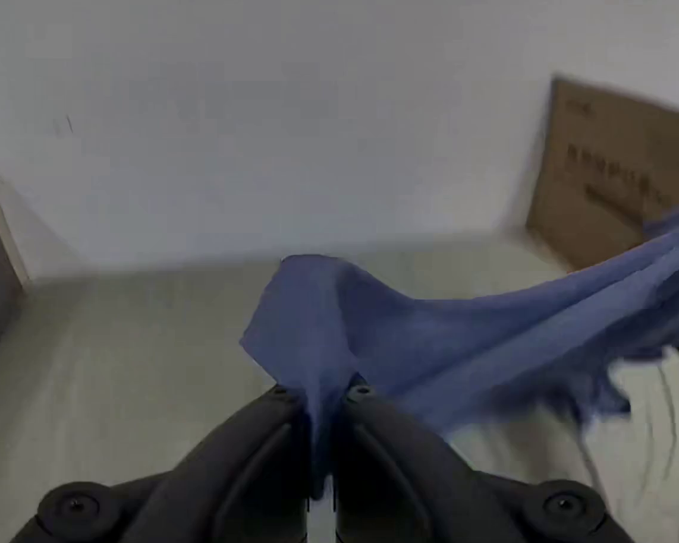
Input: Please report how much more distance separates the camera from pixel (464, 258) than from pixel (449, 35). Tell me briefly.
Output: It's 20.9 cm farther away.
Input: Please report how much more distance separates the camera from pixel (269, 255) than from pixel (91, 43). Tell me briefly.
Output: It's 37.0 cm farther away.
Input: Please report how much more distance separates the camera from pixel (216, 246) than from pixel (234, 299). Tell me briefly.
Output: It's 11.8 cm farther away.
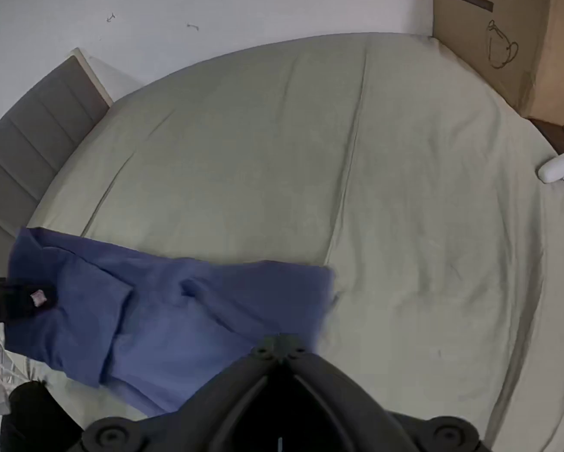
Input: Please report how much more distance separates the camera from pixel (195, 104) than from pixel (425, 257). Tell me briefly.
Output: It's 34.3 cm farther away.
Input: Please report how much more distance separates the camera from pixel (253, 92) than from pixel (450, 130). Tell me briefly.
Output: It's 19.8 cm farther away.
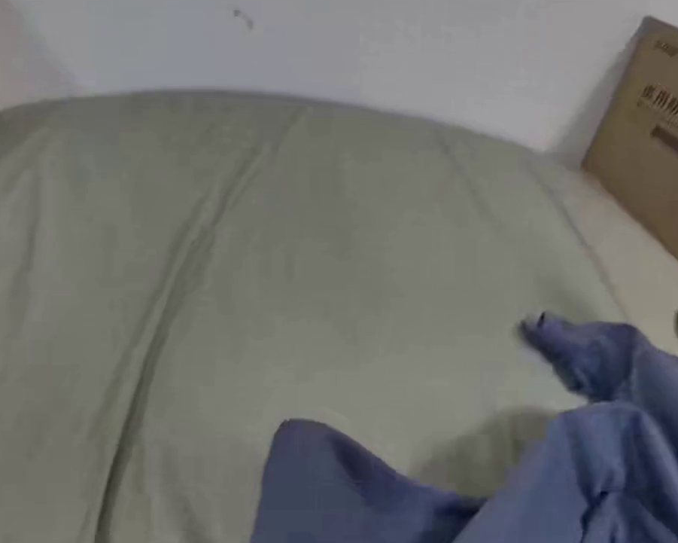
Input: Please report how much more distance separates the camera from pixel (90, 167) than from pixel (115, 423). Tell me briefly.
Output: It's 28.4 cm farther away.
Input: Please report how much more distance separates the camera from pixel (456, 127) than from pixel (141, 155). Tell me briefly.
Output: It's 43.7 cm farther away.
